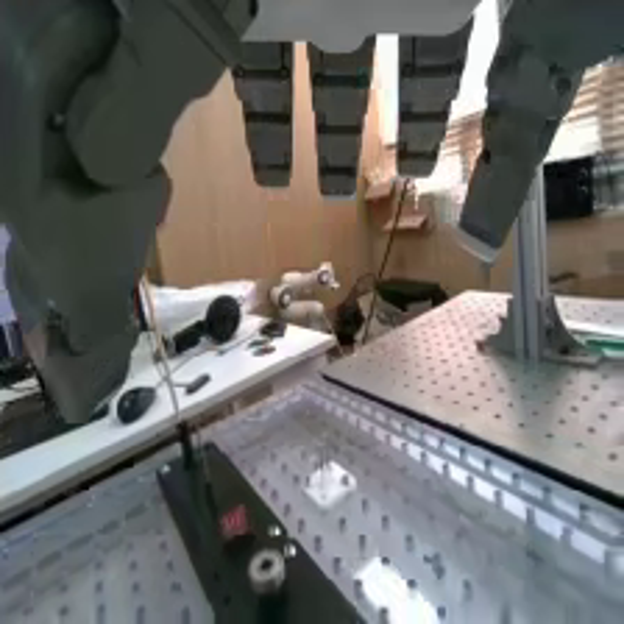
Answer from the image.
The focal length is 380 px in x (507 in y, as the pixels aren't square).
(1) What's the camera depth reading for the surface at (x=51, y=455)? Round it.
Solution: Around 69 centimetres.
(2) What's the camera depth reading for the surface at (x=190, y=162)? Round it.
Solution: Around 252 centimetres.
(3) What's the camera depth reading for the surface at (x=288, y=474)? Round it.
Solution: Around 38 centimetres.
